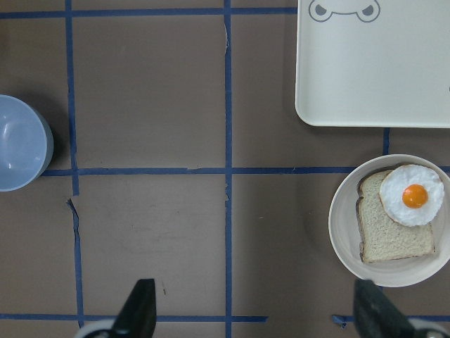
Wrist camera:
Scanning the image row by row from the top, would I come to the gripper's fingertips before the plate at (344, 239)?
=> No.
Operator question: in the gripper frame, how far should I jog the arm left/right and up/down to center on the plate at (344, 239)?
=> The gripper should go 6.5in to the right and 3.4in down.
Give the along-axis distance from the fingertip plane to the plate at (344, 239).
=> I'd say 13.0in.
